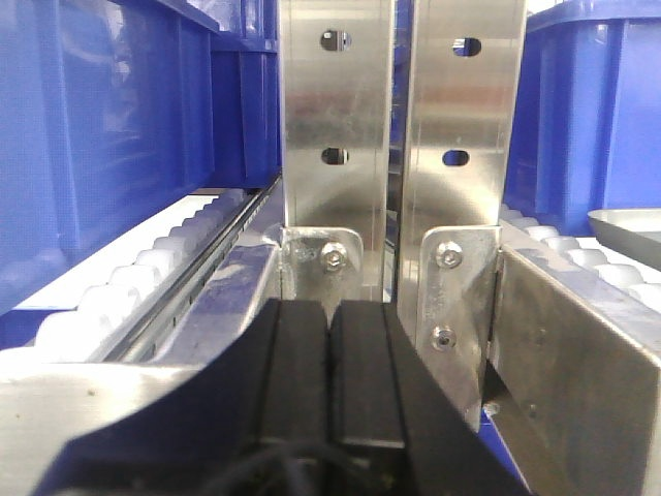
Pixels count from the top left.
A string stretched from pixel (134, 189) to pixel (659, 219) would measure 358 mm.
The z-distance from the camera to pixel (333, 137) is 216 mm.
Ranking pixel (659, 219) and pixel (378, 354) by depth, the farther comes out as pixel (659, 219).
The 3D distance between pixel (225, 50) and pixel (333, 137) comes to 384 mm.
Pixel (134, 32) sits 364 mm from the camera.
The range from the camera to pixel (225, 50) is 552 mm.
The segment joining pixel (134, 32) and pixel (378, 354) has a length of 351 mm.
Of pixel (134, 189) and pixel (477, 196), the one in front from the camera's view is pixel (477, 196).
